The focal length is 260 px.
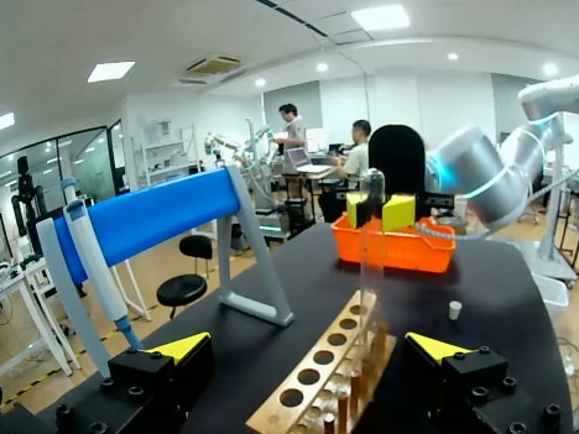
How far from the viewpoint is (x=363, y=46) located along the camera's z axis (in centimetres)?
323.2

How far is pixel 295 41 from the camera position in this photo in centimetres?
322.9

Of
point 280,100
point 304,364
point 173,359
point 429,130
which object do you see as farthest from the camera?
point 280,100

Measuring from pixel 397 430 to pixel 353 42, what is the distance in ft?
14.238

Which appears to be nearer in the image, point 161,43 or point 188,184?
point 188,184

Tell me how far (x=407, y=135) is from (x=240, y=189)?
24.7 cm

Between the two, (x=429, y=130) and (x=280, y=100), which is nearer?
(x=429, y=130)

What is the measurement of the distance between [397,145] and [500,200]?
19.1 centimetres

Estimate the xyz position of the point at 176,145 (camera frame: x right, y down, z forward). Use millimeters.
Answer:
(-2189, -1418, 4636)

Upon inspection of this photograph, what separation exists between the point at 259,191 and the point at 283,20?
2.166 m

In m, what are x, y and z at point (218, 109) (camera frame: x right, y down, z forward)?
(-1.605, -2.431, 5.413)

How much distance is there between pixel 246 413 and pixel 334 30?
387.7 centimetres

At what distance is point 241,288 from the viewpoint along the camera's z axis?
0.558 meters

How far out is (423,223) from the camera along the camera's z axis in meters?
0.621

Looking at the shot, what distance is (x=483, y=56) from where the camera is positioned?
2.773m

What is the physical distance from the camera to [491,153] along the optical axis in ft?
0.960

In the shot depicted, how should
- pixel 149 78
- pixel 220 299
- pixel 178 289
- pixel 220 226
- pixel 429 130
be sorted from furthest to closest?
pixel 429 130 > pixel 149 78 > pixel 178 289 > pixel 220 299 > pixel 220 226

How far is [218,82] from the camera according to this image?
4.571 m

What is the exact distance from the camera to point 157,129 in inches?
164.39

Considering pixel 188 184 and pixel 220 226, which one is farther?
pixel 220 226

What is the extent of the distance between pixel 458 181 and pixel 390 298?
0.830 feet

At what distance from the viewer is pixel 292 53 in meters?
3.755

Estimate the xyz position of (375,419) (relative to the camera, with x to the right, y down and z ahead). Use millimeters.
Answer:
(96, 230, 222)
